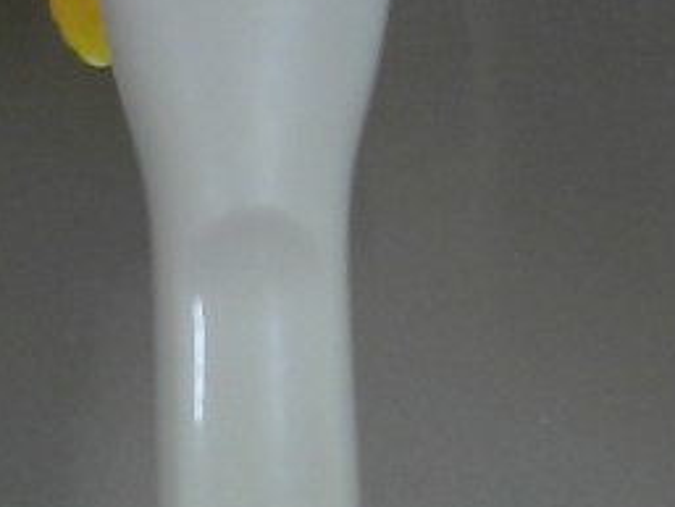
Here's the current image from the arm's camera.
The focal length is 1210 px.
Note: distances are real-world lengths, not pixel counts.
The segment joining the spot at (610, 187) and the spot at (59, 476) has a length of 145 mm.
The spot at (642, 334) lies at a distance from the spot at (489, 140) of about 62 mm.
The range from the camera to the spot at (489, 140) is 285 mm.
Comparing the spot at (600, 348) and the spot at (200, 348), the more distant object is the spot at (600, 348).
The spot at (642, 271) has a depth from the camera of 300 mm.
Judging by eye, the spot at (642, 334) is 304 mm from the camera.
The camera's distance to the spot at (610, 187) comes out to 294 mm.
